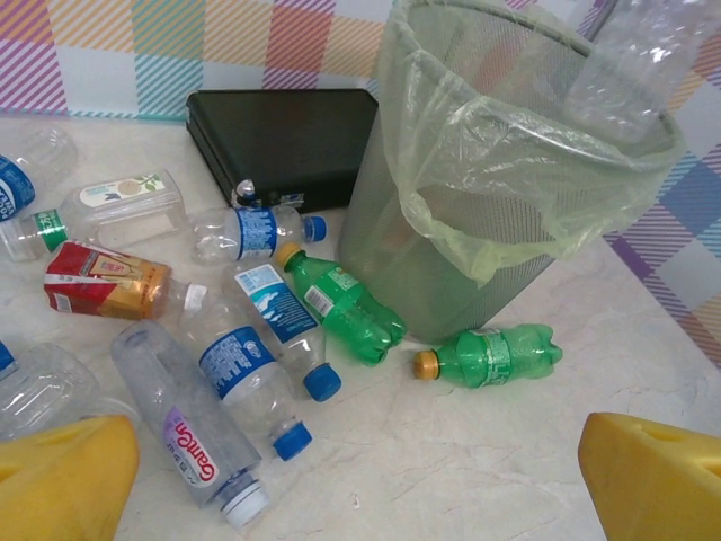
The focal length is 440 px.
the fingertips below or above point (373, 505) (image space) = above
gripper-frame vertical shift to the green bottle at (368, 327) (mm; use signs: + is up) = -170
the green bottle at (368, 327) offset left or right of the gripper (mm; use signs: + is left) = -15
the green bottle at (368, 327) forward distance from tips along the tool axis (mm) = 304
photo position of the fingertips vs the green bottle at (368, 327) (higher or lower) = lower
